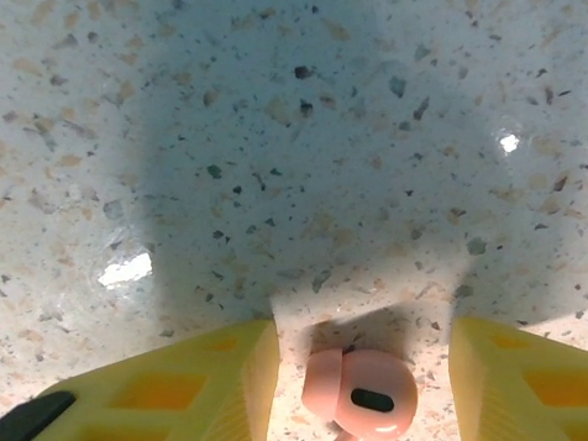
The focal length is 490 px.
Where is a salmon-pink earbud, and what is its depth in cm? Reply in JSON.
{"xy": [358, 394], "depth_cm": 8.4}
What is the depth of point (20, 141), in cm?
7.1
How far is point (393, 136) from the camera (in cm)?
7.7
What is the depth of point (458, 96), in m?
0.075
